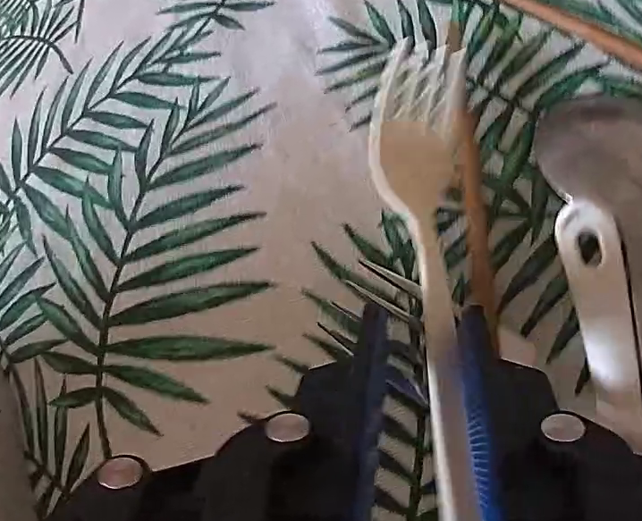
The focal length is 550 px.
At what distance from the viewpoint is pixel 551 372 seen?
0.420ft

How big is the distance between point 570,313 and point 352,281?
0.195 feet

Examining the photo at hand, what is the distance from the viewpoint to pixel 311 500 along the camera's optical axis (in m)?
0.07

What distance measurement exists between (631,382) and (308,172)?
0.11m

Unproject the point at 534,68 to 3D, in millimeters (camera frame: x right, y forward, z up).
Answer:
(68, 159, 61)

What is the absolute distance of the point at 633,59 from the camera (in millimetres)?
145

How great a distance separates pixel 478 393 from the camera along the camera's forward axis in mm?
90

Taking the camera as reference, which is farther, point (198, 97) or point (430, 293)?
point (198, 97)

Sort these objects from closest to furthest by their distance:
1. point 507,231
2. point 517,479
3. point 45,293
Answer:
point 517,479, point 507,231, point 45,293

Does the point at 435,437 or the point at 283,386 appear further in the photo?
the point at 283,386

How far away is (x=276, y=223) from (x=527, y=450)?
10.7cm

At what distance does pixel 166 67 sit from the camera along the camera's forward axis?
205mm

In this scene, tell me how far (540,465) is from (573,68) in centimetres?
13.4

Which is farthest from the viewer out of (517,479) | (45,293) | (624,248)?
(45,293)

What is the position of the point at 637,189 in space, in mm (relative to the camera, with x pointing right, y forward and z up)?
(82, 125, 17)

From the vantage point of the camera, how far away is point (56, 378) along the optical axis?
16.8cm

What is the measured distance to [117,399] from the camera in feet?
0.52

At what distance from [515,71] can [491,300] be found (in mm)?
78

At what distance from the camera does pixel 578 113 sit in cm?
14.7

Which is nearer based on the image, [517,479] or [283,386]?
[517,479]

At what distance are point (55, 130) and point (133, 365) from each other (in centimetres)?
11.3

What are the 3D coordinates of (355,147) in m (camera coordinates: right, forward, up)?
(0.010, 0.167, 0.035)

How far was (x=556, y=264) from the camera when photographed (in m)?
0.14
